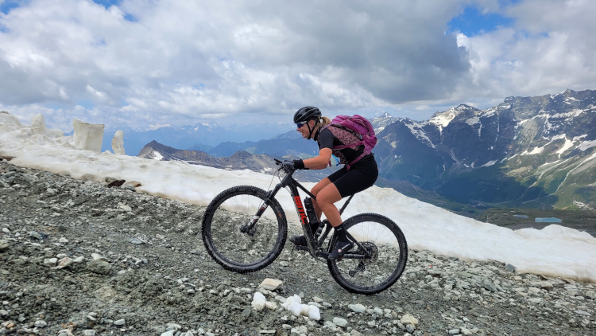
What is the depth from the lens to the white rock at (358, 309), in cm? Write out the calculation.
Edge pixels: (348, 307), (366, 307)
True span parallel to the image plane ~ 33.5 cm
Span in the image = 366 - 348 = 18 px
Focal length ~ 310 px
Distance from the camera = focal length * true span / span in the image = 310 * 33.5 / 18 = 576.9 cm
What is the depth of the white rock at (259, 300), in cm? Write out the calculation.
Edge pixels: (258, 291), (258, 310)
True span parallel to the image plane ~ 30.9 cm
Span in the image = 310 - 291 = 19 px
Distance from the camera = focal length * true span / span in the image = 310 * 30.9 / 19 = 504.2 cm
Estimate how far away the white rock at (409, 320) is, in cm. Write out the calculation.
Edge pixels: (400, 319), (418, 320)
True span parallel to the image plane ~ 32.3 cm
Span in the image = sqrt((418 - 400)**2 + (320 - 319)**2) = 18 px
Distance from the camera = focal length * true span / span in the image = 310 * 32.3 / 18 = 556.3 cm
